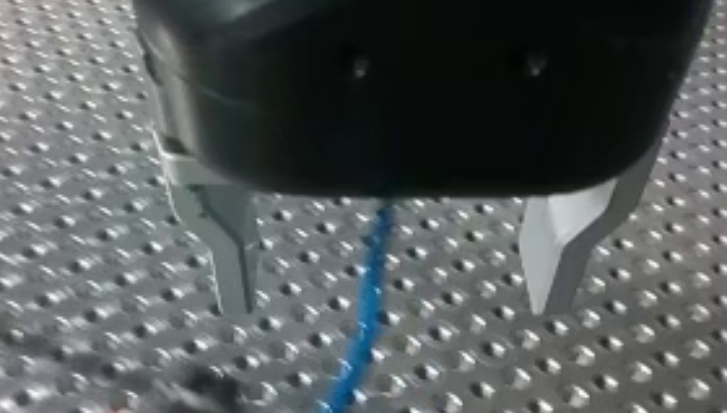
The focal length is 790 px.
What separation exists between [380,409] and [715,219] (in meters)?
0.185

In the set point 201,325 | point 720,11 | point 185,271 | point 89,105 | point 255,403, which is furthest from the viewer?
point 720,11

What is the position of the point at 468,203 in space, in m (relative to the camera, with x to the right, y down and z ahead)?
(0.047, -0.001, 0.352)

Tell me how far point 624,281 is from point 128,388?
19.5cm

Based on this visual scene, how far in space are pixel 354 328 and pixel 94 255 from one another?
0.107 m

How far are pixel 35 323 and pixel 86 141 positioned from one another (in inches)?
4.52

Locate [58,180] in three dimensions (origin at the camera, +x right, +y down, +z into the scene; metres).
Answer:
(-0.134, -0.011, 0.344)

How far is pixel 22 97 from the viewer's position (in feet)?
1.283

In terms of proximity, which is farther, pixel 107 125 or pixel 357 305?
pixel 107 125

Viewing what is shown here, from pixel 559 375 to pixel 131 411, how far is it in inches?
5.81

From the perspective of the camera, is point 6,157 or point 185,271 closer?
point 185,271

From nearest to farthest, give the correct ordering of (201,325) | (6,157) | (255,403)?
(255,403), (201,325), (6,157)

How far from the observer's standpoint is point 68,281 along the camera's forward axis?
29.6 centimetres

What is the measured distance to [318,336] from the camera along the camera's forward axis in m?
0.287

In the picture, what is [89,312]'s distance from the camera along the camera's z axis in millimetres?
286

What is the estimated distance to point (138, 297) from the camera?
29.3cm

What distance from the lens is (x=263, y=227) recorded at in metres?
0.330

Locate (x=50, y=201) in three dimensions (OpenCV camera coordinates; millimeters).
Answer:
(-133, -2, 333)

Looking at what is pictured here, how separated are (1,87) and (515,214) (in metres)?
0.261

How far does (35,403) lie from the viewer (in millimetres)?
252

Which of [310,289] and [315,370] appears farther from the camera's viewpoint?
[310,289]

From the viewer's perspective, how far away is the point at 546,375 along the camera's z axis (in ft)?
0.912

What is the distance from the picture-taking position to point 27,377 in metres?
0.260
